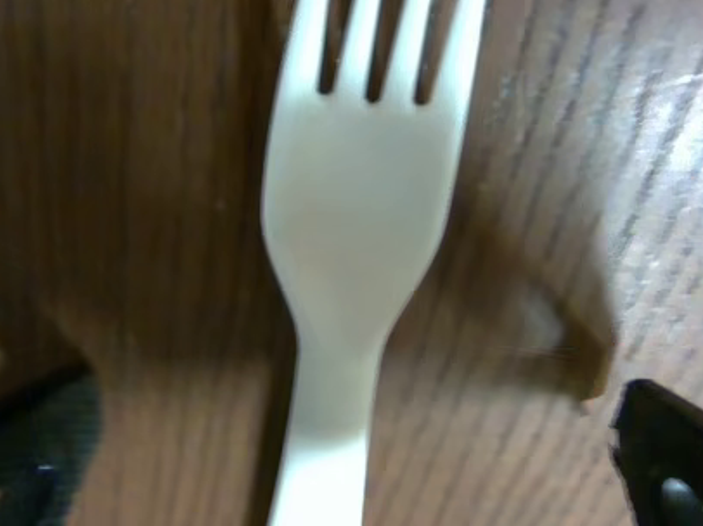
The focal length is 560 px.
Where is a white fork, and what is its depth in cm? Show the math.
Location: (361, 154)
Edge pixels: (264, 197), (443, 228)
Apparent size = sqrt((443 - 264)**2 + (228 - 197)**2) = 182 px
True size ~ 2.7 cm
Distance from the camera = focal length * true size / apparent size = 560 * 2.7 / 182 = 8.3 cm
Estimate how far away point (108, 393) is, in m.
0.098
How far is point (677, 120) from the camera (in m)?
0.080
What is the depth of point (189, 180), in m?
0.081
